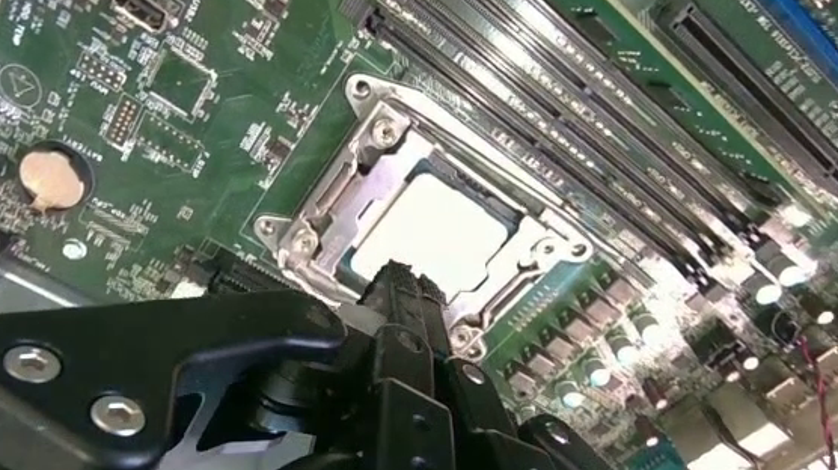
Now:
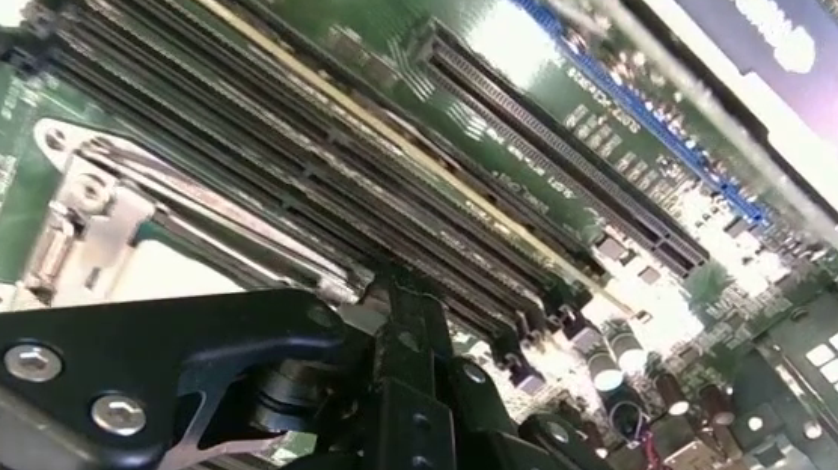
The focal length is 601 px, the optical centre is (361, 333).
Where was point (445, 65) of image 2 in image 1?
[694, 26]
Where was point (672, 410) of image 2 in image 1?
[820, 319]
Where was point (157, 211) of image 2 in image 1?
[434, 150]
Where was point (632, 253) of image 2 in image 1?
[799, 184]
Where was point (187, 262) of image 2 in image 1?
[449, 193]
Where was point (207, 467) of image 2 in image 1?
hidden
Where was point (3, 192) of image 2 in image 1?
[301, 136]
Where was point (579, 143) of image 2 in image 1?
[779, 89]
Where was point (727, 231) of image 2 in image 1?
out of view
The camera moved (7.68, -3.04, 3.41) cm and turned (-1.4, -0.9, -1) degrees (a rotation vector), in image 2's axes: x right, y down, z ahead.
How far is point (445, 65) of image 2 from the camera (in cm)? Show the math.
In image 1: (694, 26)
Lens distortion: small
With the camera's turn undone = (694, 26) rotated by (1.4, 0.9, 1) degrees = (716, 10)
Shift in x = 716 - 445 = 271 px
Pixels from centre = 716 - 361 = 355 px
Depth = (focal length * move right - pixels from centre * move ahead) / shift = (601 * 7.68 - 355 * 3.41) / 271 = (4615.68 - 1210.55) / 271 = 3405.13 / 271 = 12.6 cm
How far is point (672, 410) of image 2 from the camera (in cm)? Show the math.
In image 1: (820, 319)
Lens distortion: small
With the camera's turn undone = (820, 319) rotated by (1.4, 0.9, 1) degrees = (836, 312)
Shift in x = 836 - 672 = 164 px
Pixels from centre = 836 - 361 = 475 px
Depth = (focal length * move right - pixels from centre * move ahead) / shift = (601 * 7.68 - 475 * 3.41) / 164 = (4615.68 - 1619.75) / 164 = 2995.93 / 164 = 18.3 cm
